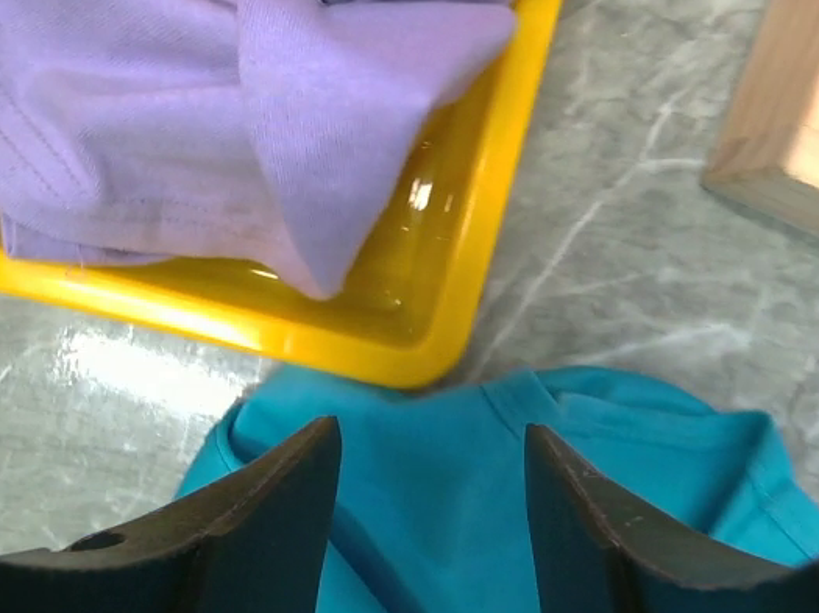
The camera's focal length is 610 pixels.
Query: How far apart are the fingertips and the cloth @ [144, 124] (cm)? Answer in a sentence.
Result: The Euclidean distance from the gripper fingertips to the cloth @ [144, 124] is 9.3 cm.
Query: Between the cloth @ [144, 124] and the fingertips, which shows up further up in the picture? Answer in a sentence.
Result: In the picture, the cloth @ [144, 124] appears further up.
